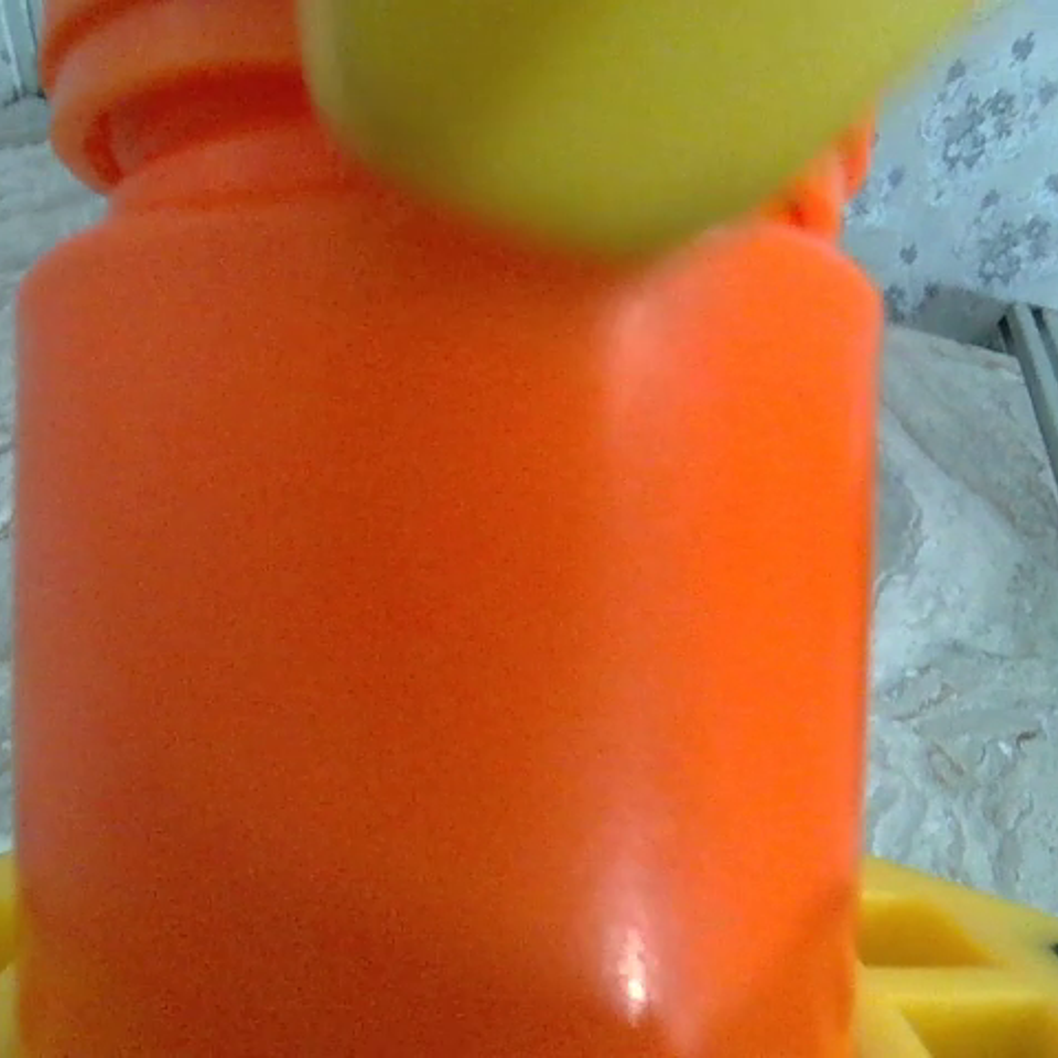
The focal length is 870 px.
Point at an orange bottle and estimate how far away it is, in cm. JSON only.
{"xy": [444, 541], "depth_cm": 4.5}
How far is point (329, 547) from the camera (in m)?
0.046
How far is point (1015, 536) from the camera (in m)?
0.417
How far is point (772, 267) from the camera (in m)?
0.050
